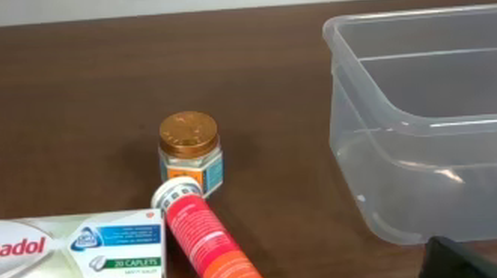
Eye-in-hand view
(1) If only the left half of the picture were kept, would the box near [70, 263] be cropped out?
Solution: No
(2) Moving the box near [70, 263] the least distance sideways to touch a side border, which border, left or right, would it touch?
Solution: Left
